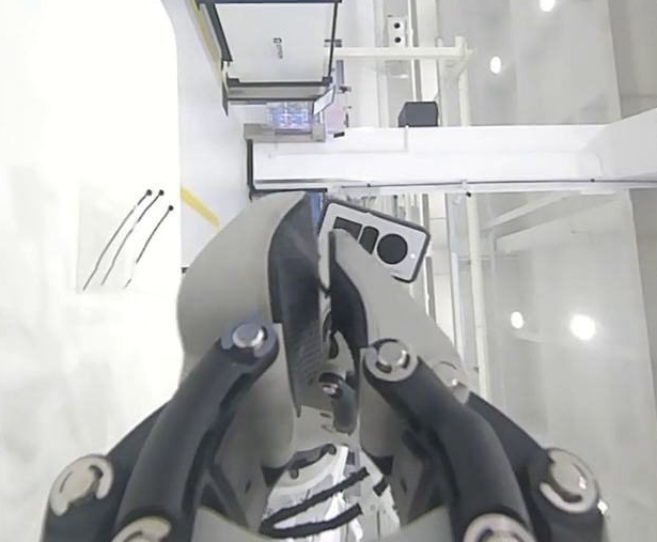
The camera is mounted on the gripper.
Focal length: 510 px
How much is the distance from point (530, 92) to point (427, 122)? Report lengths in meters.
Around 1.028 m
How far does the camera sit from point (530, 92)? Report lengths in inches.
Around 160.4 in
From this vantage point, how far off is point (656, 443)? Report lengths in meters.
Around 3.287 m
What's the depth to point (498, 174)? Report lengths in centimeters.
Around 326.1 cm
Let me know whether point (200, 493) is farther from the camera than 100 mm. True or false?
False
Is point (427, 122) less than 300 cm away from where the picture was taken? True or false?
False
